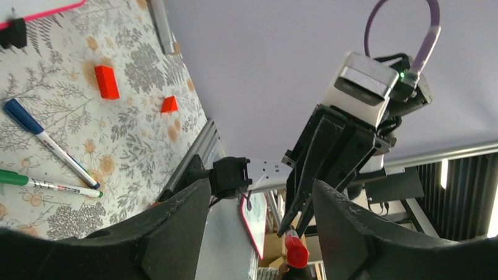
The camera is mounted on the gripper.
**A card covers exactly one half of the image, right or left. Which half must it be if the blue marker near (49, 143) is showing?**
Right.

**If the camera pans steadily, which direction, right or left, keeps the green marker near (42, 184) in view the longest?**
Left.

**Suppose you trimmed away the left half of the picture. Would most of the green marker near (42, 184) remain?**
No.

